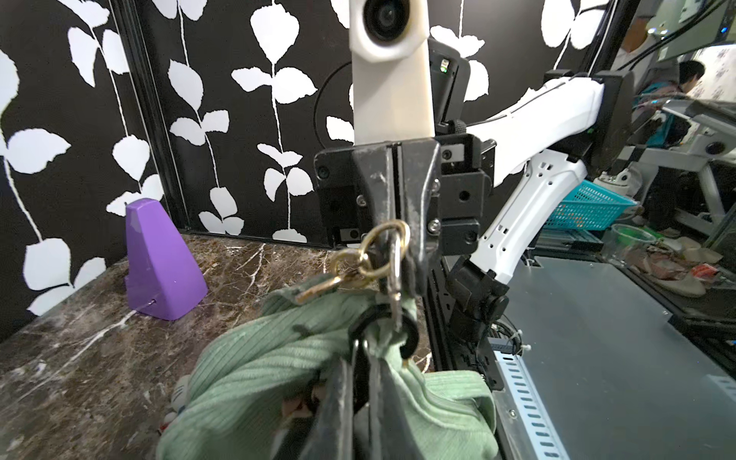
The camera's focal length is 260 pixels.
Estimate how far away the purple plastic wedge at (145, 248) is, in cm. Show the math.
Real size ≈ 20.2 cm
Edge pixels: (126, 206), (178, 318)
Size in the image = sqrt((178 - 126)^2 + (318 - 206)^2) = 123 px
Depth = focal length * real size / size in the image = 260 * 20.2 / 123 = 42.7 cm
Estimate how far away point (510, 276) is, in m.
0.387
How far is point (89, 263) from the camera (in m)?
0.552
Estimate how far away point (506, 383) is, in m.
0.419
